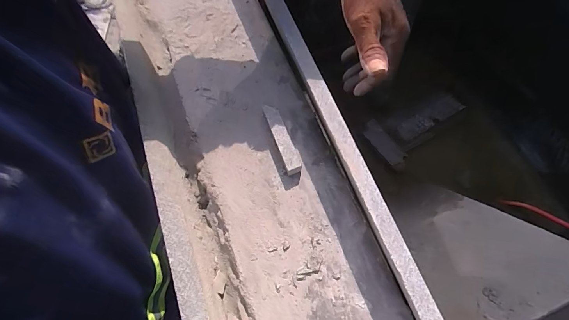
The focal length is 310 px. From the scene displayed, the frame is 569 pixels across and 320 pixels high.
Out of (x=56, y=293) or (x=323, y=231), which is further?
(x=323, y=231)

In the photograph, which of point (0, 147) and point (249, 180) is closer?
point (0, 147)

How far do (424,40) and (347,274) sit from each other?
151.3 centimetres

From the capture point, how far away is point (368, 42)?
297 mm

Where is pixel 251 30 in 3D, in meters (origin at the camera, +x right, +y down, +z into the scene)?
(-0.050, -0.194, 0.458)

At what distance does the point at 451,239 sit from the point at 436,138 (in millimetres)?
703

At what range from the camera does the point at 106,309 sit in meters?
0.257

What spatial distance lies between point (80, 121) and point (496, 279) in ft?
3.345

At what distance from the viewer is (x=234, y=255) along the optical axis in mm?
345

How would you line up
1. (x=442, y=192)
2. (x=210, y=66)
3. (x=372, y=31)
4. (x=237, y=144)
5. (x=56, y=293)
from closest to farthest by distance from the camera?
(x=56, y=293) → (x=372, y=31) → (x=237, y=144) → (x=210, y=66) → (x=442, y=192)

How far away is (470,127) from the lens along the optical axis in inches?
62.49

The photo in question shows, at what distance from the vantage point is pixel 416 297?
269 mm

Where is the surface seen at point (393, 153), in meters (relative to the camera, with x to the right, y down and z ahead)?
(0.529, -0.031, 1.486)

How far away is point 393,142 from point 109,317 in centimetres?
143.1

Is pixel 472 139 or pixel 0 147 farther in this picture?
pixel 472 139

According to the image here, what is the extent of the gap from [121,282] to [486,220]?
1.201 m

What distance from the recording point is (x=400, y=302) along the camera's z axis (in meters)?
0.319

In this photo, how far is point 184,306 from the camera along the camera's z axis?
278 mm

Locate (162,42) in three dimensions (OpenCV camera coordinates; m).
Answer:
(-0.187, -0.179, 0.468)

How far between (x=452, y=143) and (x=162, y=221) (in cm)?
168.0

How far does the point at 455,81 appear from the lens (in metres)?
1.571

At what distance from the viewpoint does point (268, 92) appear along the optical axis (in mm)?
416

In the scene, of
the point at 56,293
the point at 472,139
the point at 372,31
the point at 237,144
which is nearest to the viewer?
the point at 56,293
